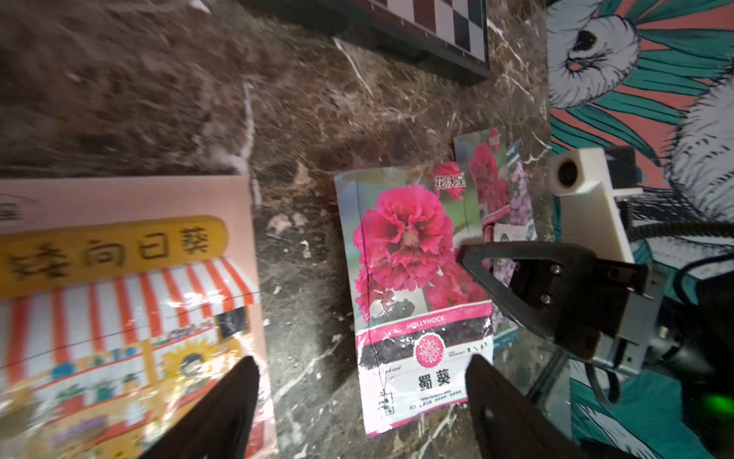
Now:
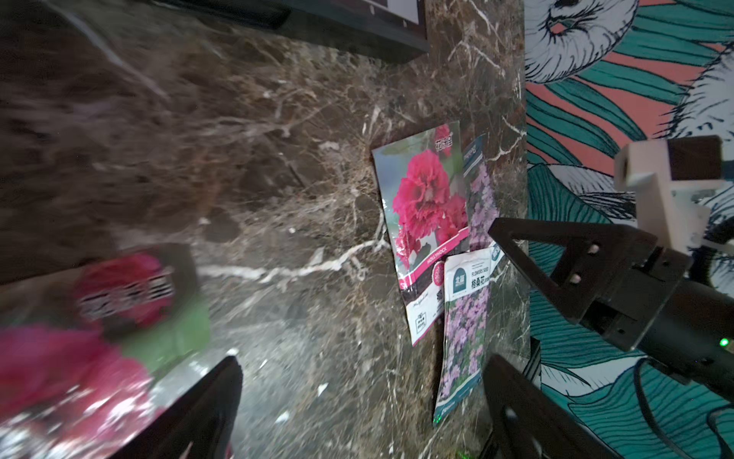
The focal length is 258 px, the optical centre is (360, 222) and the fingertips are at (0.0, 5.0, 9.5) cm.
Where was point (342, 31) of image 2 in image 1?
[442, 65]
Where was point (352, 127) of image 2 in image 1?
[442, 122]
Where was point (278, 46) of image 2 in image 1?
[412, 72]
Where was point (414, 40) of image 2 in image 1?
[483, 72]
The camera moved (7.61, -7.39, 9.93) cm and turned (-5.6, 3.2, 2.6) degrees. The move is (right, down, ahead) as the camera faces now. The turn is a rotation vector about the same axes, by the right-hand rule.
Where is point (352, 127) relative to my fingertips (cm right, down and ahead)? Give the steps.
In image 1: (442, 122)
Lens distortion: small
Corrected for the turn = (442, 122) rotated by (5.6, -3.2, -2.6) degrees = (424, 90)
Parallax in x = 424 - 352 = 72 px
Pixels from centre = 424 - 360 = 64 px
Depth = (focal length × move right - pixels from centre × move ahead) / parallax = (258 × 7.61 - 64 × 9.93) / 72 = (1963.38 - 635.52) / 72 = 1327.86 / 72 = 18.4 cm
Right of the camera ≈ -0.6 cm
Down from the camera ≈ -6.4 cm
Offset = (right, down, depth) - fingertips = (-0.6, -6.4, 18.4) - (0.0, 5.0, 9.5) = (-0.6, -11.4, 8.9) cm
Between the fingers? no
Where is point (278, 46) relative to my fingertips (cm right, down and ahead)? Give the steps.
In image 1: (412, 72)
Lens distortion: small
Corrected for the turn = (412, 72) rotated by (5.6, -3.2, -2.6) degrees = (392, 36)
Parallax in x = 392 - 278 = 114 px
Pixels from centre = 392 - 360 = 32 px
Depth = (focal length × move right - pixels from centre × move ahead) / parallax = (258 × 7.61 - 32 × 9.93) / 114 = (1963.38 - 317.76) / 114 = 1645.62 / 114 = 14.4 cm
Right of the camera ≈ -4.6 cm
Down from the camera ≈ -9.2 cm
Offset = (right, down, depth) - fingertips = (-4.6, -9.2, 14.4) - (0.0, 5.0, 9.5) = (-4.6, -14.2, 4.9) cm
Between the fingers? no
